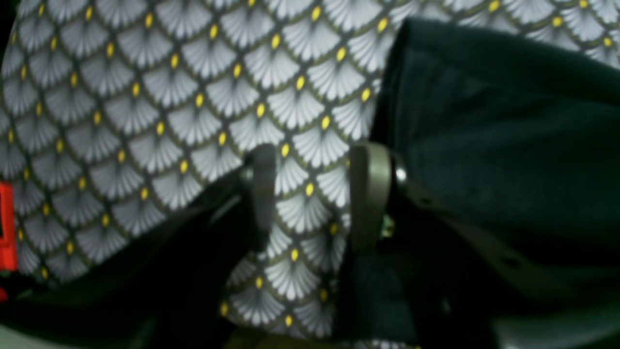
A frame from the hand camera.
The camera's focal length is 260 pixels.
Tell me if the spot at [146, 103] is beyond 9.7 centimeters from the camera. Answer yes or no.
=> Yes
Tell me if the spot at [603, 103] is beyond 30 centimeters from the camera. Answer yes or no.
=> No
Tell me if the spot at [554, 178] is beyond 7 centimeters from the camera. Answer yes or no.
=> Yes
